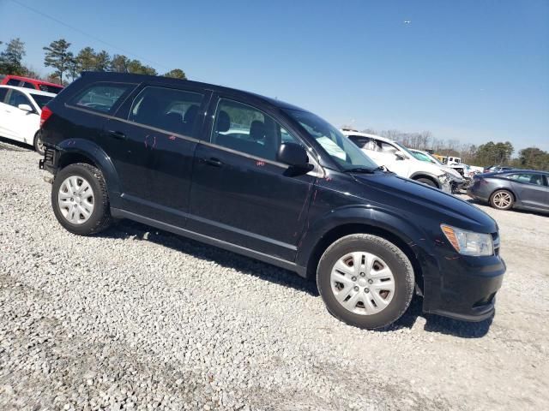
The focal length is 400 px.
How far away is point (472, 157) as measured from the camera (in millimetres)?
60281

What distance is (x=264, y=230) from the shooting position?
12.4 ft

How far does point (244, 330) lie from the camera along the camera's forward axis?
320 cm

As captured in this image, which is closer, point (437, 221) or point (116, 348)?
point (116, 348)

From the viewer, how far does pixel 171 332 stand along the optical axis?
299 centimetres

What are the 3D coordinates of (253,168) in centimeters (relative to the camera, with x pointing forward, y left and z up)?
(379, 20, 35)

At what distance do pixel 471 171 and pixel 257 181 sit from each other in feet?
86.6

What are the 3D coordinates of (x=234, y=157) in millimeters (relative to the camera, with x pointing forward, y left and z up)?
(3881, 384, 458)

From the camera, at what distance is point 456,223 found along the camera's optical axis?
10.9 feet

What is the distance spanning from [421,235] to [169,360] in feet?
7.03

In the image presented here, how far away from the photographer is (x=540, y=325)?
13.5 ft

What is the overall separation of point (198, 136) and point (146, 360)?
2.23 metres

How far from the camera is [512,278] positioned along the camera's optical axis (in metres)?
5.48

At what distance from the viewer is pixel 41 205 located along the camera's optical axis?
5594 mm

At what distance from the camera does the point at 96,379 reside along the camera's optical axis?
236cm

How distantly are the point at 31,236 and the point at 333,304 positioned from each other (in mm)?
3334

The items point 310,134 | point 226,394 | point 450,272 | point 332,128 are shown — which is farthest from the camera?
point 332,128

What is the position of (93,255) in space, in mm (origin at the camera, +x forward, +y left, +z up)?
(4176, 1879, -520)

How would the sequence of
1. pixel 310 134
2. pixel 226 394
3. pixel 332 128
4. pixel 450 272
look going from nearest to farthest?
1. pixel 226 394
2. pixel 450 272
3. pixel 310 134
4. pixel 332 128

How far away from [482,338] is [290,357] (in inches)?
76.4

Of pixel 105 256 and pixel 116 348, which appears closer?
pixel 116 348

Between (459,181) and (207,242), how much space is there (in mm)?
10529

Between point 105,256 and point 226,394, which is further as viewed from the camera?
point 105,256
